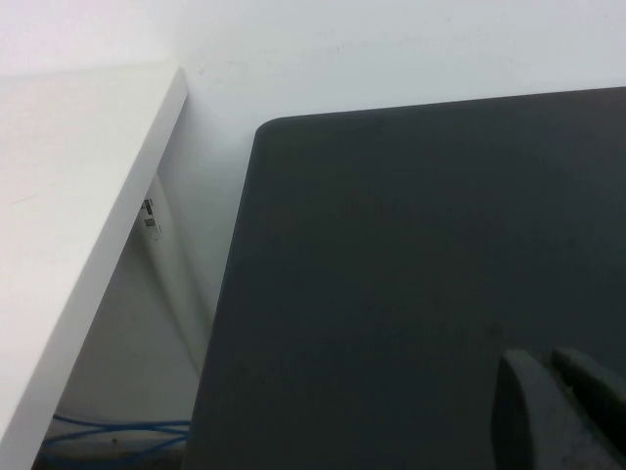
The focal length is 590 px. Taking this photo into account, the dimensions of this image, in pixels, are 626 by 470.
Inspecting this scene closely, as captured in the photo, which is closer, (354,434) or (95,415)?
(354,434)

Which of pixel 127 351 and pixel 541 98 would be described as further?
pixel 127 351

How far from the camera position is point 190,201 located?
0.74 metres

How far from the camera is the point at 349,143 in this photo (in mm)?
623

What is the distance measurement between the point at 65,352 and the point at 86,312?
3.7 cm

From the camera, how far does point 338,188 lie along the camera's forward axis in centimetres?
56.2

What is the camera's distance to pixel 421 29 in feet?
1.96

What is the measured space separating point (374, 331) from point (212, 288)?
45.0cm

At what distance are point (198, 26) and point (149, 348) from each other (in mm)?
448

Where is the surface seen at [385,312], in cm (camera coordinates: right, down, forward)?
(5.1, 5.2, 43.0)

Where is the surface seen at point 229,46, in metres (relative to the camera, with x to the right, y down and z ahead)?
(-0.088, -0.200, 0.615)

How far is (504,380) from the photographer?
11.1 centimetres

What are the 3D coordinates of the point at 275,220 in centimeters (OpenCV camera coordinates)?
(-3.6, -1.8, 53.0)

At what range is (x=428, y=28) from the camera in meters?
0.60

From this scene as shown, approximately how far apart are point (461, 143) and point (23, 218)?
1.329ft

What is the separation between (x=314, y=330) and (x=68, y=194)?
0.768ft

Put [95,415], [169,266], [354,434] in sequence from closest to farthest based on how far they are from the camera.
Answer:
[354,434] < [169,266] < [95,415]

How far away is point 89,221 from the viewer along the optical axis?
0.46 metres

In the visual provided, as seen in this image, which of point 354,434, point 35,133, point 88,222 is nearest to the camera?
point 354,434

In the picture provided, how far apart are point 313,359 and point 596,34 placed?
44.1 centimetres

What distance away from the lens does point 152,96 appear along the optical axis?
24.07 inches

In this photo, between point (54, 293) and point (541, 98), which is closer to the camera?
point (54, 293)

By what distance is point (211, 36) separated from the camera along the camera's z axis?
0.61m
